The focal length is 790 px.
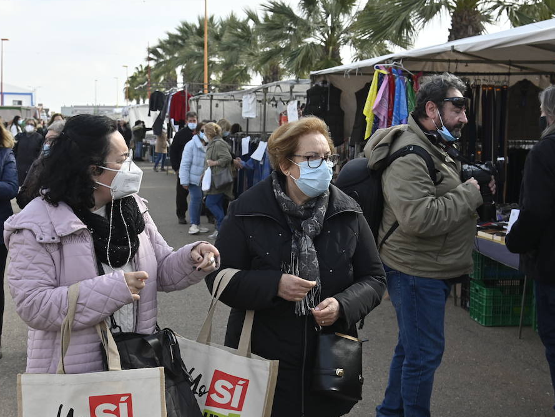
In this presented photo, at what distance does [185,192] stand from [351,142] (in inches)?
164

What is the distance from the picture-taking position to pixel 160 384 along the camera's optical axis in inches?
94.3

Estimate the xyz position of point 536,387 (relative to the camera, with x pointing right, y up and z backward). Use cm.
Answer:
(175, -121, -540)

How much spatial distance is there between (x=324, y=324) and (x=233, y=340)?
39 cm

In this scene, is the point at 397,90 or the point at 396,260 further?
the point at 397,90

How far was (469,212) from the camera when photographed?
12.8 ft

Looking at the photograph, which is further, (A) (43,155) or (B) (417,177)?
(B) (417,177)

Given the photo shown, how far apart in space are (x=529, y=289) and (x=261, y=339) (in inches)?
175

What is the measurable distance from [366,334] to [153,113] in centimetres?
3799

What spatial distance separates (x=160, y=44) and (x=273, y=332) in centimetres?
5316

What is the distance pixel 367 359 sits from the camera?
6.01 meters

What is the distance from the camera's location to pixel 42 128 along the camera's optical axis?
18.0m

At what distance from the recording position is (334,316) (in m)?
2.81

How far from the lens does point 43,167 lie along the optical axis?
262cm

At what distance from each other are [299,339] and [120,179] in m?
0.89

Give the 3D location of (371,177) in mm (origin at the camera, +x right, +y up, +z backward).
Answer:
(483, 157, -4081)

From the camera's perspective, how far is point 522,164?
9170 mm

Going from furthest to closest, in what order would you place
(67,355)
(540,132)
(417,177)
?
(540,132), (417,177), (67,355)

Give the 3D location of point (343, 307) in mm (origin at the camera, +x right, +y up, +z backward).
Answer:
(235, -358, -2840)

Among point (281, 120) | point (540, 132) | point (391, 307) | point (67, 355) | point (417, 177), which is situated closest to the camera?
point (67, 355)

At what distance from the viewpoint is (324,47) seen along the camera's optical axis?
23.6 metres

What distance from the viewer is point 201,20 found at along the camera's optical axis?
147ft

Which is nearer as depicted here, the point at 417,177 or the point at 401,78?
the point at 417,177
